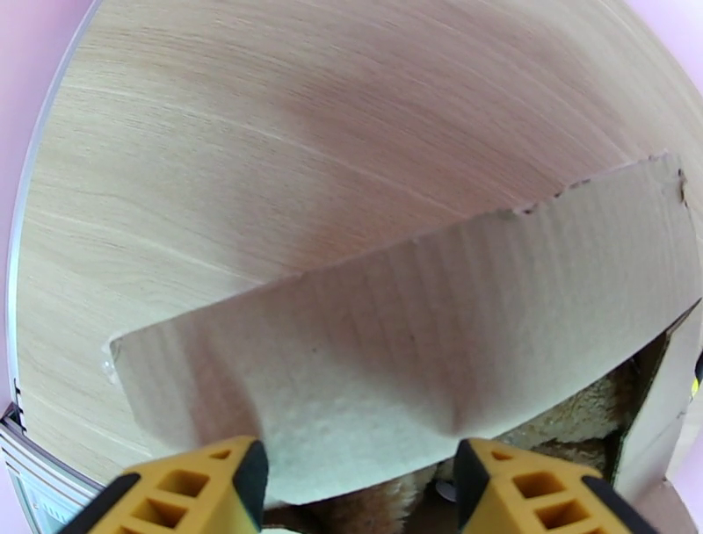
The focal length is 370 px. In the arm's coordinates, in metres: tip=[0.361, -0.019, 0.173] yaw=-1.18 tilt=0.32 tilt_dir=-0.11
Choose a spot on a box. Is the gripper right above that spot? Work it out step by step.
Box: at (365, 362)
Spot straight below the gripper: (361, 440)
Error right in the image ≈ 0.001 m
Error up in the image ≈ 0.024 m
Image right, in the arm's axes = (cos(yaw), sin(yaw)) = (cos(-1.18), sin(-1.18)) = (0.381, -0.925)
Image up, in the arm's axes = (-sin(yaw), cos(yaw)) = (0.925, 0.381)
Move = error right * image right + error up * image up = 0.001 * (0.381, -0.925) + 0.024 * (0.925, 0.381) = (0.023, 0.008) m
New position = tip + move = (0.361, -0.019) + (0.023, 0.008) = (0.384, -0.011) m
Distance to move = sqrt(0.023^2 + 0.008^2) = 0.024 m
Lined up (within 0.02 m)? 0.024 >= 0.02, so no
